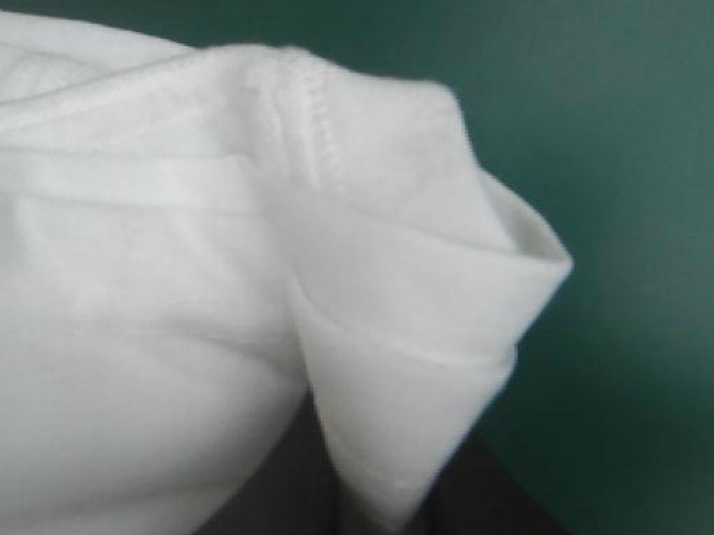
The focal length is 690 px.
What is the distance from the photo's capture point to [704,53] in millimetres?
108

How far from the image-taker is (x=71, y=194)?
0.128 metres

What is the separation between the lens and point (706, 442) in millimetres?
116

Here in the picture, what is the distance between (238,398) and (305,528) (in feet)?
0.158

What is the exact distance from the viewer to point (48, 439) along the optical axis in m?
0.122

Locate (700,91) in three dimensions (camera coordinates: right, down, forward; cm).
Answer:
(5.4, -2.8, 10.8)

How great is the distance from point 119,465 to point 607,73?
0.105 m

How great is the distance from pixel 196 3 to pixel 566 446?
103 millimetres

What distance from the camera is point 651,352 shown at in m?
0.115

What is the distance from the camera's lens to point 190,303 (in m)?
0.124

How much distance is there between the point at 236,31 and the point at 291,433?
0.072 m

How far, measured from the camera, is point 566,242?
0.381ft

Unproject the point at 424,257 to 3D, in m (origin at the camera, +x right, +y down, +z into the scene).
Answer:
(0.009, -0.001, 0.095)

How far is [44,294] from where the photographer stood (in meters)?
0.126

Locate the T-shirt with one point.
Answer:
(389, 354)

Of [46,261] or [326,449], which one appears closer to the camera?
[326,449]

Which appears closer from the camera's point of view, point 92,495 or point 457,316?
point 457,316
